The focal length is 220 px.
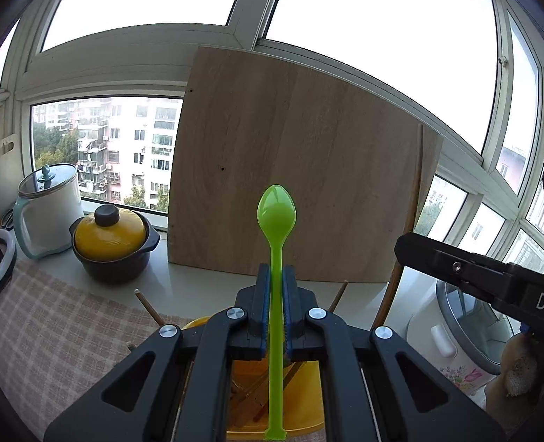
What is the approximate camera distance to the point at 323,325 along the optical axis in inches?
2.82

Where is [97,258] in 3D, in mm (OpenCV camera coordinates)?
(-281, 62, 260)

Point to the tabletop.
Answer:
[64, 331]

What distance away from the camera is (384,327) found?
6.6 cm

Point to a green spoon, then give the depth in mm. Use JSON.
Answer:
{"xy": [276, 247], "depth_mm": 128}

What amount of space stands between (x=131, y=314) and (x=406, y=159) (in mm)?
595

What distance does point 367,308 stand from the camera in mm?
424

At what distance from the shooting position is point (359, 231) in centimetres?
43.1

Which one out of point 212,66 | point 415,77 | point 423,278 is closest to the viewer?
point 212,66

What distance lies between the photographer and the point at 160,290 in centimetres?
33.8

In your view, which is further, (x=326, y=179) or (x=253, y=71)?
(x=326, y=179)

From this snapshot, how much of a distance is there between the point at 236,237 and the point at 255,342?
13.26 inches

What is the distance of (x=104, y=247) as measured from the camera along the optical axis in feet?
0.882

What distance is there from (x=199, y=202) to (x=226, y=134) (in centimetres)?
12.6

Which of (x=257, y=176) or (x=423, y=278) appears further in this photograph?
(x=423, y=278)

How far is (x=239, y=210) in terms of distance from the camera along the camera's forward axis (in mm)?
379

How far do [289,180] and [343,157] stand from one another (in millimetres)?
108

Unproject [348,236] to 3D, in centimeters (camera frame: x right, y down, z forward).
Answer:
(16.0, 3.3, 43.3)

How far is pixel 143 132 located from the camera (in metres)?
0.398
